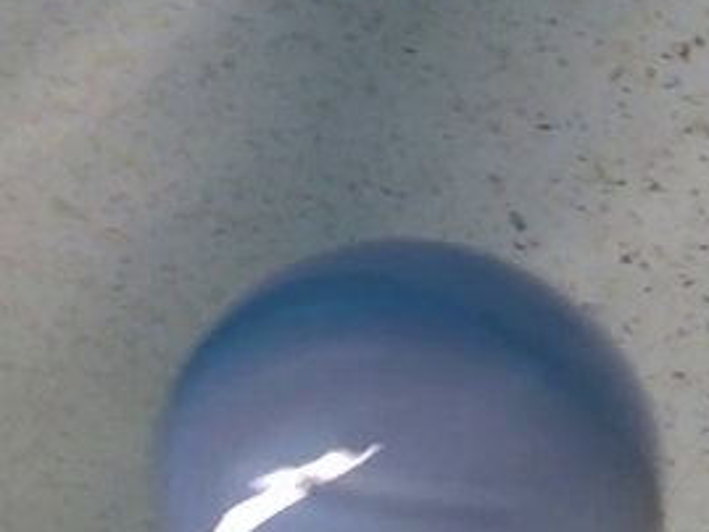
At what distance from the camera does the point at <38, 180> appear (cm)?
Looking through the camera, the point at <38, 180> is about 39.3 centimeters away.
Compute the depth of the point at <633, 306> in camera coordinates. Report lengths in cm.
From the viewpoint of this photo, the point at <633, 306> is 25.7 centimeters away.
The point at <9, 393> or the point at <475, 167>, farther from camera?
Seen from the camera, of the point at <9, 393> and the point at <475, 167> the further one is the point at <9, 393>.
